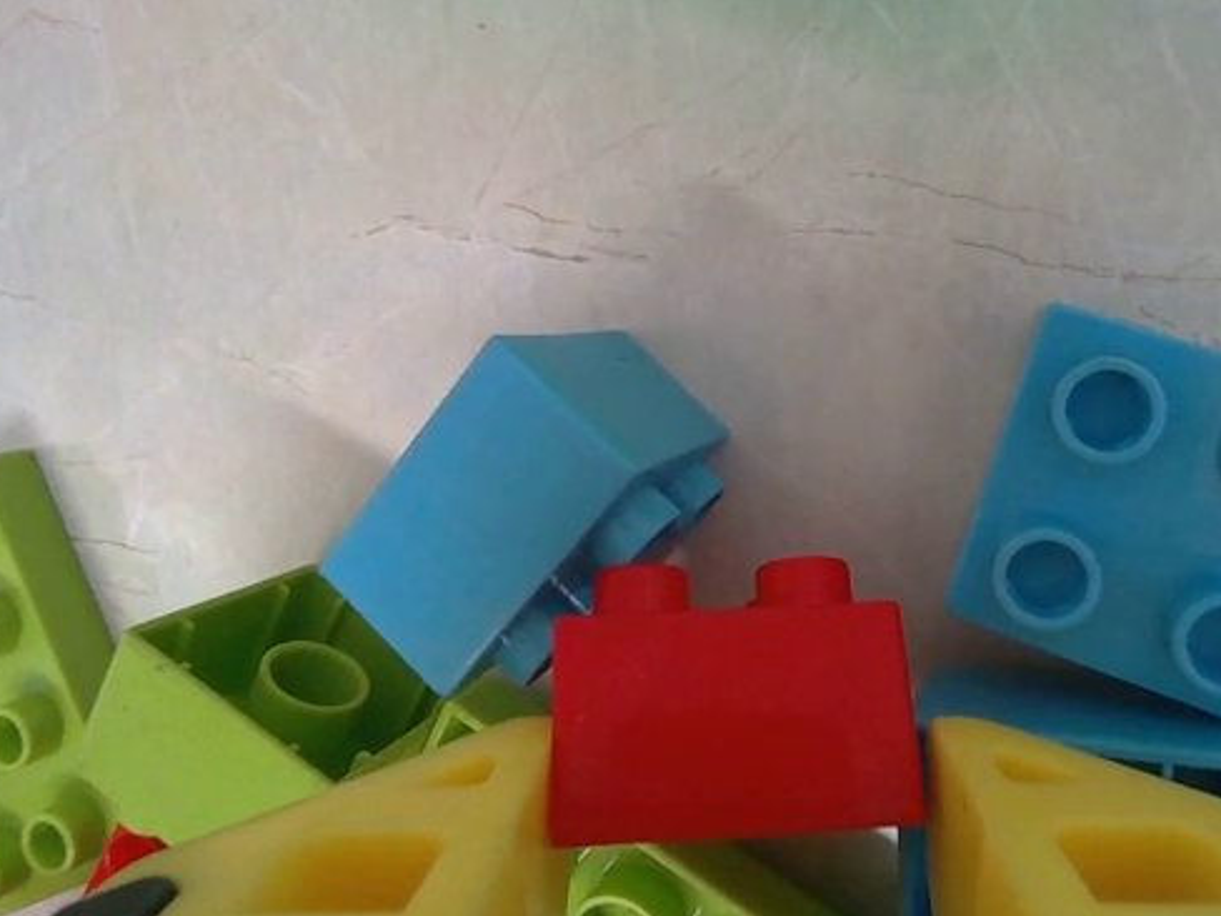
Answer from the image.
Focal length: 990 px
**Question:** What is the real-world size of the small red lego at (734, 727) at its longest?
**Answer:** 1.2 inches

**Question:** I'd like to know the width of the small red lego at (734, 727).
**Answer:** 0.7 inches

